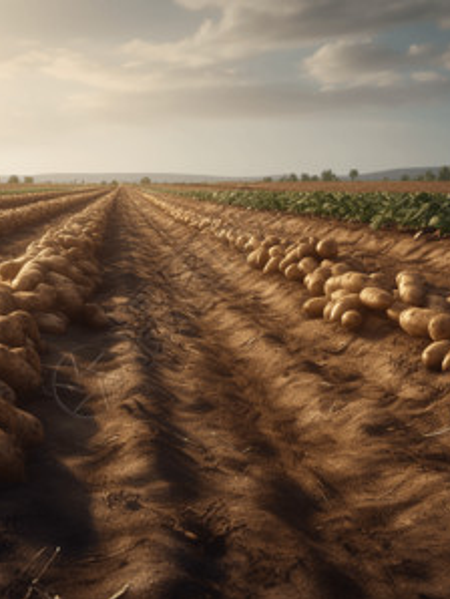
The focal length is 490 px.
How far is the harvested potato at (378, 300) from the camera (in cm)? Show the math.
Edge pixels: (359, 293), (392, 304)
Physical size: about 38.3 cm
Size in pixels = sqrt((392 - 359)^2 + (304 - 293)^2) = 35 px
Distance from the camera = focal length * physical size / size in pixels = 490 * 38.3 / 35 = 536.2 cm
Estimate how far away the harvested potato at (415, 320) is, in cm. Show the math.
Edge pixels: (398, 314), (428, 325)
Physical size: about 29.9 cm
Size in pixels = sqrt((428 - 398)^2 + (325 - 314)^2) = 32 px
Distance from the camera = focal length * physical size / size in pixels = 490 * 29.9 / 32 = 457.8 cm
